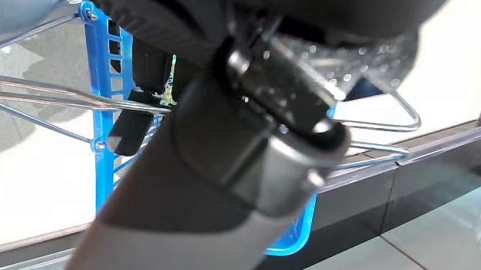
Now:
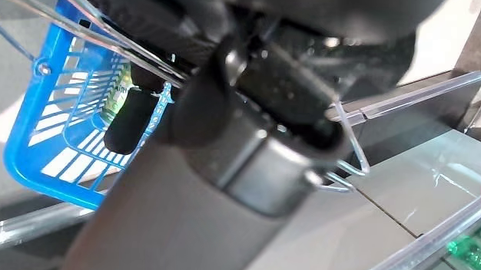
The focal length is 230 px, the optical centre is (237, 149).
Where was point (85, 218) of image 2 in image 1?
hidden
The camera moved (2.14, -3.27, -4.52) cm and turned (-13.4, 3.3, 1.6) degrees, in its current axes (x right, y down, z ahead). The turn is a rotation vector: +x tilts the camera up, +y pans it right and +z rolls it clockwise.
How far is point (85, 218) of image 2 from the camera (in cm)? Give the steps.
In image 1: hidden, so can't triangulate
Depth: about 53.9 cm
